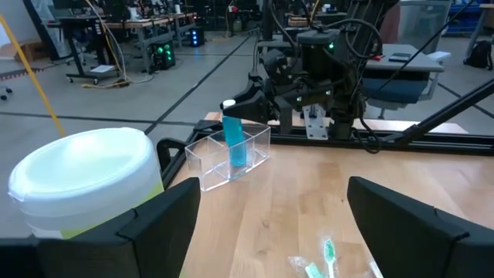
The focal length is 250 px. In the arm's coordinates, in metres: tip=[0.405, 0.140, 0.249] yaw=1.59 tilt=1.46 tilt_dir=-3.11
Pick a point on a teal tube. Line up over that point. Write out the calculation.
Teal tube: at (233, 137)
Going straight down, the gripper lands: below the image
Offset right in the image: about -0.050 m
Offset up in the image: about 0.354 m
Image right, in the arm's axes = (cos(yaw), sin(yaw)) = (cos(1.59), sin(1.59)) = (-0.019, 1.000)
Image up, in the arm's axes = (-sin(yaw), cos(yaw)) = (-1.000, -0.019)
Move = offset right * image right + offset up * image up = -0.050 * (-0.019, 1.000) + 0.354 * (-1.000, -0.019) = (-0.353, -0.057) m
Goal = tip + move = (0.405, 0.140) + (-0.353, -0.057) = (0.052, 0.083) m
Distance to move = sqrt((-0.353)^2 + (-0.057)^2) = 0.358 m
Already lined up (within 0.02 m)? 0.358 >= 0.02, so no
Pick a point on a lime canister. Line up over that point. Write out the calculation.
Lime canister: at (87, 189)
Going straight down, the gripper lands: below the image
Offset right in the image: about -0.123 m
Offset up in the image: about 0.047 m
Image right, in the arm's axes = (cos(yaw), sin(yaw)) = (cos(1.59), sin(1.59)) = (-0.019, 1.000)
Image up, in the arm's axes = (-sin(yaw), cos(yaw)) = (-1.000, -0.019)
Move = offset right * image right + offset up * image up = -0.123 * (-0.019, 1.000) + 0.047 * (-1.000, -0.019) = (-0.045, -0.124) m
Goal = tip + move = (0.405, 0.140) + (-0.045, -0.124) = (0.360, 0.016) m
Distance to move = sqrt((-0.045)^2 + (-0.124)^2) = 0.132 m
Already lined up (within 0.02 m)? 0.132 >= 0.02, so no
